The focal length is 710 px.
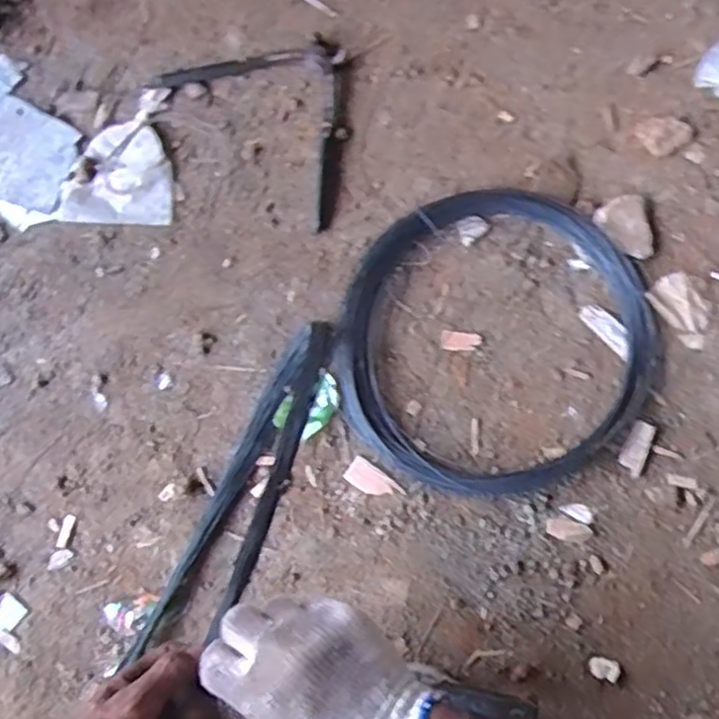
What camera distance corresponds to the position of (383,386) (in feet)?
2.317

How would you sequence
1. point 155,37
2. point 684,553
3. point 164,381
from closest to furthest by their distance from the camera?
point 684,553, point 164,381, point 155,37

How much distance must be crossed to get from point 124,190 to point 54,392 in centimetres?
22.9

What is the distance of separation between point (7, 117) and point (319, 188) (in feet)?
1.209

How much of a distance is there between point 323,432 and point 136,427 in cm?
19.3

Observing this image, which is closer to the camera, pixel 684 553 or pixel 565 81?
pixel 684 553

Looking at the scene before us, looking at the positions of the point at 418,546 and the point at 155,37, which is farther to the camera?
the point at 155,37

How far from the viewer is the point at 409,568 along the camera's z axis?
0.675 meters

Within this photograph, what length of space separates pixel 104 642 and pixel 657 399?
0.583m

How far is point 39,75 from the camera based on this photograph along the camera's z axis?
82.4cm

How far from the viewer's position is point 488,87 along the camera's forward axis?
0.789 m

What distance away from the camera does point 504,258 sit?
0.740 metres

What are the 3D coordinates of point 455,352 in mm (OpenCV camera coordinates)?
(96, -7, 714)

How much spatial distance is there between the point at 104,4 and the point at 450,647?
80.2 centimetres

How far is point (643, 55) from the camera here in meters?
0.783

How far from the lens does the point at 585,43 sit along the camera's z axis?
0.792 m

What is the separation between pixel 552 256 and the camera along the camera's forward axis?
2.442 feet

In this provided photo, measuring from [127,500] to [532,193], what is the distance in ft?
1.724

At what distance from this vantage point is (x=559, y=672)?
642 millimetres

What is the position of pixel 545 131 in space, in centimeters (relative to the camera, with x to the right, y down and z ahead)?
(20.2, -24.7, 77.4)

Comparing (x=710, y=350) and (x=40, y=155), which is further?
(x=40, y=155)

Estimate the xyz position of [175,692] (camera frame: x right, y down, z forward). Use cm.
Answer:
(-12.2, 22.1, 47.3)

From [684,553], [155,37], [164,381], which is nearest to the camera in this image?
[684,553]
